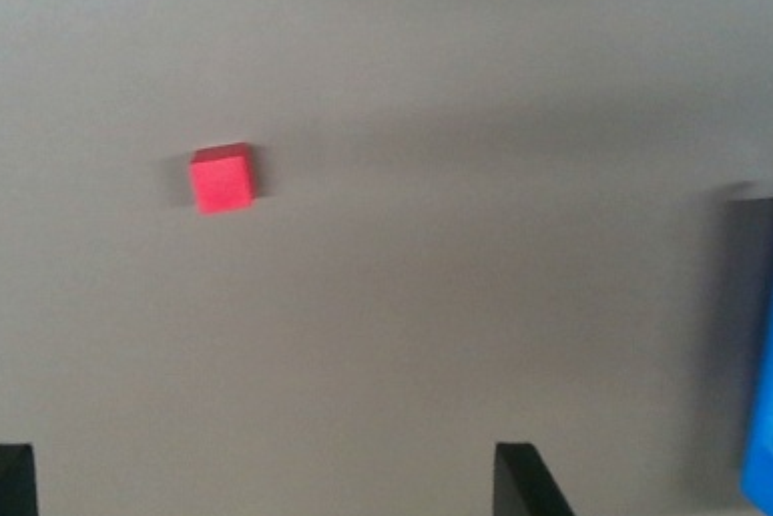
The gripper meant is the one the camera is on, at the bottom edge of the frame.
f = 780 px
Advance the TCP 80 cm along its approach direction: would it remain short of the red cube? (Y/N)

N.

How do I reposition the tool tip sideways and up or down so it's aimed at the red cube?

Left by 5.0 cm; up by 5.4 cm.

